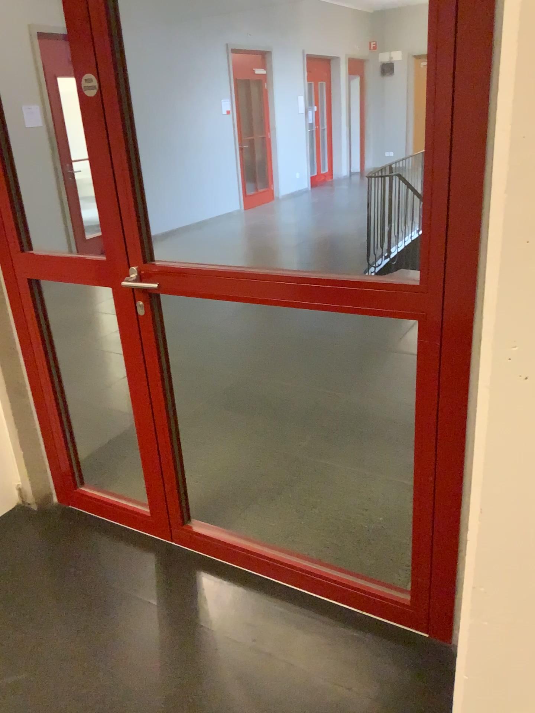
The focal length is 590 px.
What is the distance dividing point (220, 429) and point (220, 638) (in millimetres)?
1349

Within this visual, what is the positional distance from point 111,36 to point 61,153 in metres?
0.95

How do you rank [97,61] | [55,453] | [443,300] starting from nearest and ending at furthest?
[443,300] → [97,61] → [55,453]

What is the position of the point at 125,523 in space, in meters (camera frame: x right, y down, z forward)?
(-0.56, 0.69, 2.34)

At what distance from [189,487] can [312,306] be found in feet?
4.46

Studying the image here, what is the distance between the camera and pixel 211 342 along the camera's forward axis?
4215 mm

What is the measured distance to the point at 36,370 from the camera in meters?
2.28

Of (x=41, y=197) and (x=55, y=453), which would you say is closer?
(x=41, y=197)

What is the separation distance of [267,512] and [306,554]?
0.32 m

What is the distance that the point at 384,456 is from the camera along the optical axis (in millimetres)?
2730

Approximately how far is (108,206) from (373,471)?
62.9 inches

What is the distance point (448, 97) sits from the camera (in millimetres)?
1239

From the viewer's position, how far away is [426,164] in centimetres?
132

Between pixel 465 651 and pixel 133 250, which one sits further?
pixel 133 250

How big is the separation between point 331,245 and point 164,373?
8.04 feet

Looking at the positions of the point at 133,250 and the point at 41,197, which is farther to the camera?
the point at 41,197

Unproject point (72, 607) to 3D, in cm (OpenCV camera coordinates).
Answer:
(-65, 87, 199)

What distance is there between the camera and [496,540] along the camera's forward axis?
0.86m

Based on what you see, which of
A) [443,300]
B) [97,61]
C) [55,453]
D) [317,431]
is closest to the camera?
[443,300]

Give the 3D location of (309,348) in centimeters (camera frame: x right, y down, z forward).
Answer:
(29, 0, 400)

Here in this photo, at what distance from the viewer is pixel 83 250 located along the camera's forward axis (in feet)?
8.61

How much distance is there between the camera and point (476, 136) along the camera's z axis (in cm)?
124

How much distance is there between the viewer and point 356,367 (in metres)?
3.68
